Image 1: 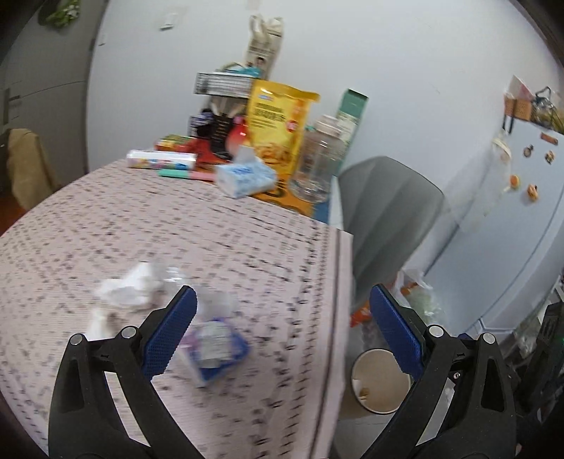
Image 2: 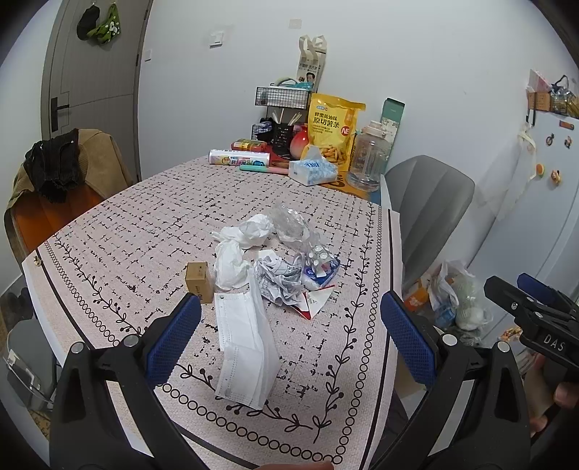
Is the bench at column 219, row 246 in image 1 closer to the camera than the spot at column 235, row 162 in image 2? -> yes
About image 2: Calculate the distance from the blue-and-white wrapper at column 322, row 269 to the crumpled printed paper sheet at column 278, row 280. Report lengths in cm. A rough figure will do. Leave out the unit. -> 9
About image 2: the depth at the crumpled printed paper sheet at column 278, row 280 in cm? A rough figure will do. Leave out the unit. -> 26
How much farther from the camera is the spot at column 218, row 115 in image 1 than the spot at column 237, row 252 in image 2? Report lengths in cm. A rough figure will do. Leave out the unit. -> 44
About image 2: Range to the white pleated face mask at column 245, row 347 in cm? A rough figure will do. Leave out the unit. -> 21
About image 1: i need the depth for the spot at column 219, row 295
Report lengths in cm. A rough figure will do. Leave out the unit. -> 27
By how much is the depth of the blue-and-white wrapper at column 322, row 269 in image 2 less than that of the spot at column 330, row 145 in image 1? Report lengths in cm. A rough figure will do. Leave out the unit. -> 17
